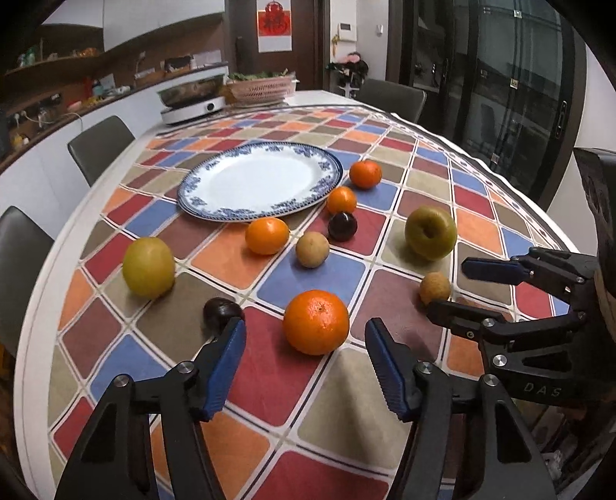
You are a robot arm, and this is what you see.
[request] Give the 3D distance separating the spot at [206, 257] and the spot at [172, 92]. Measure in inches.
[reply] 29.8
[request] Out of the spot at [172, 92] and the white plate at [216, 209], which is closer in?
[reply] white plate at [216, 209]
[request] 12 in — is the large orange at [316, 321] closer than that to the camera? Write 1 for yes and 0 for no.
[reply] 1
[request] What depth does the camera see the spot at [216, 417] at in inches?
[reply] 4.5
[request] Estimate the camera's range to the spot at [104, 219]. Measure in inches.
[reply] 10.4
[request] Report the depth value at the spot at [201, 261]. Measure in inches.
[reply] 7.9
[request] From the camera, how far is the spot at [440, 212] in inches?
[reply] 6.9
